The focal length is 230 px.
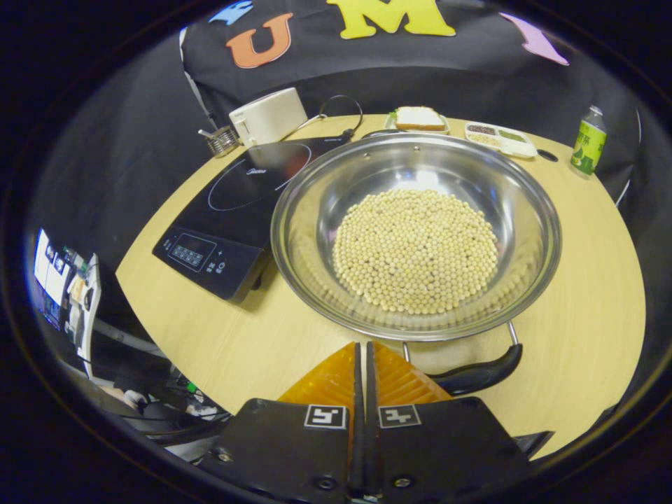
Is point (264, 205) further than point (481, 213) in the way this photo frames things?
Yes

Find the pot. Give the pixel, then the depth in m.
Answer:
(416, 235), 0.238 m

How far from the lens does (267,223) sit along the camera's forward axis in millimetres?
263

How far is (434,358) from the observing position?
0.167 meters

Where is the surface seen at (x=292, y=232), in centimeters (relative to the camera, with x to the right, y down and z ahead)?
(-4.6, -2.3, 23.2)

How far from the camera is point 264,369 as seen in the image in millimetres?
204

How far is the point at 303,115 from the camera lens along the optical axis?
606mm

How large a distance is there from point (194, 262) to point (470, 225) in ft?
1.138

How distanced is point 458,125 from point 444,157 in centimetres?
33.8

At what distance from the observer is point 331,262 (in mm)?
242

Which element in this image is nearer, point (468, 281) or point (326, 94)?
point (468, 281)

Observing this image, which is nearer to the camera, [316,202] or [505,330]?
[505,330]

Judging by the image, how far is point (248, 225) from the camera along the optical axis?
0.888 feet

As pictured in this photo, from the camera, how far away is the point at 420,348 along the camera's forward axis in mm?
177

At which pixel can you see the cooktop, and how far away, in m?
[234,209], 0.302 m

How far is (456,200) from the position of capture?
9.76 inches

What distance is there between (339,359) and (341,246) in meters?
0.158

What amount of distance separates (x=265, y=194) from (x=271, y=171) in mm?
70

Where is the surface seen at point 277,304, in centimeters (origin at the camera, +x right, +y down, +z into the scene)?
(-6.9, 6.9, 25.0)
